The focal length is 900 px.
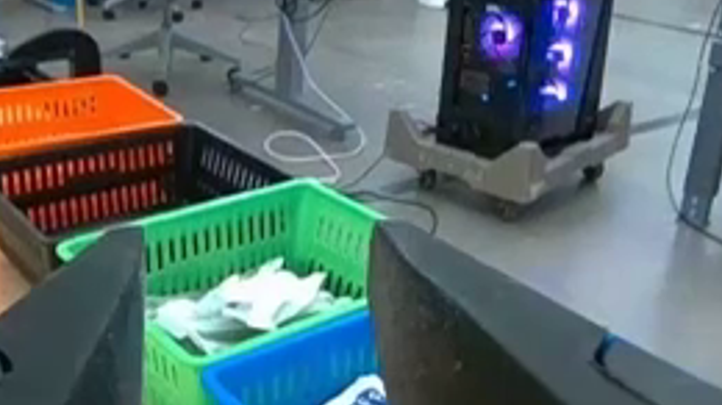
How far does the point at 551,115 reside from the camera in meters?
2.693

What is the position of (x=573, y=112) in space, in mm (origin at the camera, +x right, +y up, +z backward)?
(597, 270, -2784)

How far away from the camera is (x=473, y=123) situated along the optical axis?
104.29 inches

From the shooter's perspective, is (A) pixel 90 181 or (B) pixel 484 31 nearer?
(A) pixel 90 181

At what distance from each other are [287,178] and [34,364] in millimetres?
431

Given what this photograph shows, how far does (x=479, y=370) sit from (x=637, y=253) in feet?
8.339

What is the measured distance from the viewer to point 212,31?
384.5 cm

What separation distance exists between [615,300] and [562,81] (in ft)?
2.280

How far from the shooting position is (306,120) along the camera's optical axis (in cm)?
315.6

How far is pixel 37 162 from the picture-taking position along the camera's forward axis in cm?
49.4

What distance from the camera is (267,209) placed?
1.541 feet

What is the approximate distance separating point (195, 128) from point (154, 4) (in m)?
3.334

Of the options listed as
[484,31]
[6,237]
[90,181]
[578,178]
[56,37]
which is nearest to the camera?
[6,237]

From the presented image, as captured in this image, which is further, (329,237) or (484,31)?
(484,31)

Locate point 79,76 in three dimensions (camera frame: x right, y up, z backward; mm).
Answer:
(-251, 112, -772)

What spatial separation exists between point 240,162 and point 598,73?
8.024ft

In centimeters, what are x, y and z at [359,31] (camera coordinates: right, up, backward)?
(-1.6, 84.1, -446.5)

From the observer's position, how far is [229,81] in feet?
11.293

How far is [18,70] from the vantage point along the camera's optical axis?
0.754 metres

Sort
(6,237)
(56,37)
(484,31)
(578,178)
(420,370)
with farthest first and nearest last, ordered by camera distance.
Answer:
(578,178)
(484,31)
(56,37)
(6,237)
(420,370)

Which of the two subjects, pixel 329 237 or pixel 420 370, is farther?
pixel 329 237

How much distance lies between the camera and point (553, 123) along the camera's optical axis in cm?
270.8

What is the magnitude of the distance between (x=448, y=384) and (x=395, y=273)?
15mm
